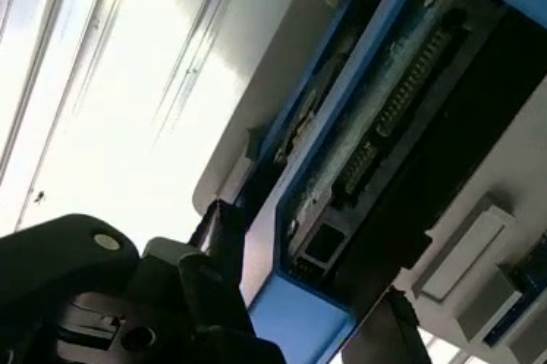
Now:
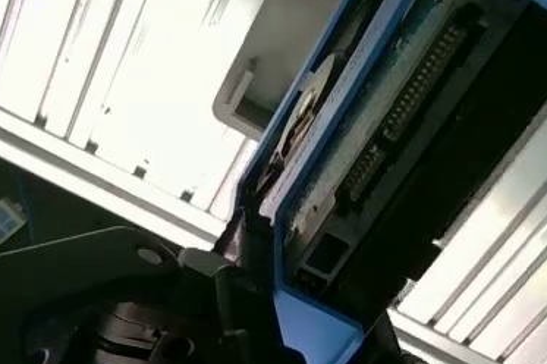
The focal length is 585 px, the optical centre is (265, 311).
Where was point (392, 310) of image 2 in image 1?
out of view
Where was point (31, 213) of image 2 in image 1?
hidden
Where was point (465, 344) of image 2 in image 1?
out of view
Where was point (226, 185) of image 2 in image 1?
hidden
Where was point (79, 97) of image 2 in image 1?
out of view
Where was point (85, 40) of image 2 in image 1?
out of view
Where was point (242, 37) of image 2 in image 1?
[238, 94]
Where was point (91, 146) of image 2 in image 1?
hidden
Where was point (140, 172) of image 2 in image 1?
hidden
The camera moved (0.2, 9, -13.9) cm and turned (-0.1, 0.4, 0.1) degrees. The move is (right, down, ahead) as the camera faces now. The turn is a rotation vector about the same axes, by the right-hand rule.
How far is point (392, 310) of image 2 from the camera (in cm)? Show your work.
Match in image 1: out of view, so can't triangulate
Estimated depth ≈ 50.2 cm
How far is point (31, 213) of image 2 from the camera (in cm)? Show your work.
Match in image 1: hidden, so can't triangulate
Estimated depth ≈ 131.0 cm
